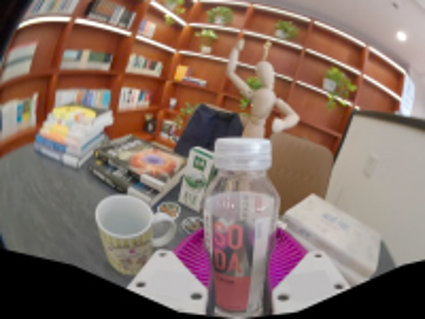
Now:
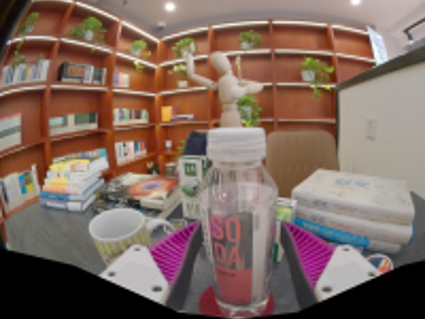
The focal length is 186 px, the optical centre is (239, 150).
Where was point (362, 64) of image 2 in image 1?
[384, 95]
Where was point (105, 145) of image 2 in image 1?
[111, 88]
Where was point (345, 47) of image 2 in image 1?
[374, 72]
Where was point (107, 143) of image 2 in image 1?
[114, 86]
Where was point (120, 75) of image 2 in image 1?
[147, 23]
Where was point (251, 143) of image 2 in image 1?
moved
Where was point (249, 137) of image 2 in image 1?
moved
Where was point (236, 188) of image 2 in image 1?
moved
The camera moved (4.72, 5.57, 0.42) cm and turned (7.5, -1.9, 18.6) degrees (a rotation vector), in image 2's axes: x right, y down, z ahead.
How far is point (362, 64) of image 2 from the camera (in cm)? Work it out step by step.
Match in image 1: (384, 95)
Lens distortion: too large to triangulate
Depth ≈ 187.3 cm
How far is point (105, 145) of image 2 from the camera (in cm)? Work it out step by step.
Match in image 1: (111, 88)
Lens distortion: too large to triangulate
Depth ≈ 156.8 cm
